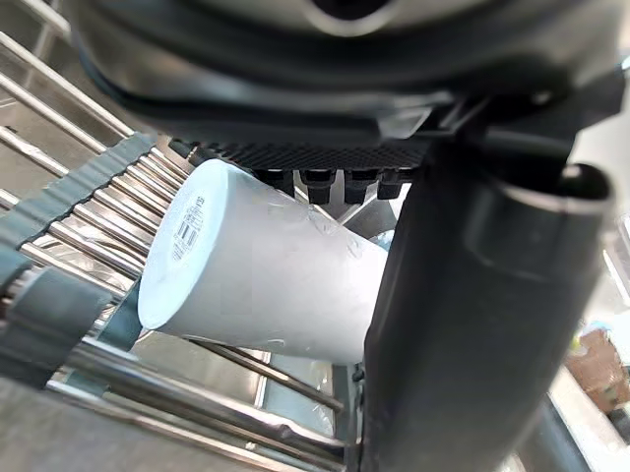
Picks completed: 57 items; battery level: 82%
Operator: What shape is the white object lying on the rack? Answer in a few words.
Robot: A tapered cylinder
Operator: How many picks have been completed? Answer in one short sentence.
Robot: 57 items have been picked.
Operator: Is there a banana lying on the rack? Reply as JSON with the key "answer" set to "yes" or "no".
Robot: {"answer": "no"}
Operator: The cup at <256, 269> is how far from the camera? Use a full sentence.
Robot: From the lens, the cup at <256, 269> is about 0.105 meters away.
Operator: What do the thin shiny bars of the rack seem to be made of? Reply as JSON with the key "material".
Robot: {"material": "metal"}
